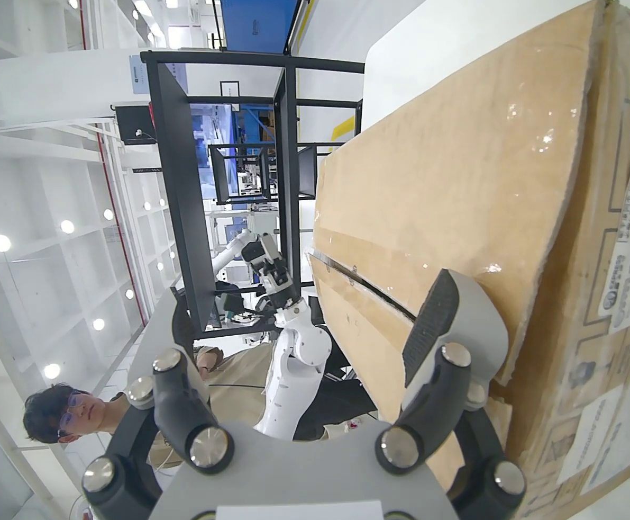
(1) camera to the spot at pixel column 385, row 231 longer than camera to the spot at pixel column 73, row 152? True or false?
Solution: False
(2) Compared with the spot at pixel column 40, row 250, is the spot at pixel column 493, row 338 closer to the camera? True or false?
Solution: True
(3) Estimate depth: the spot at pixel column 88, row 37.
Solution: 369.0cm
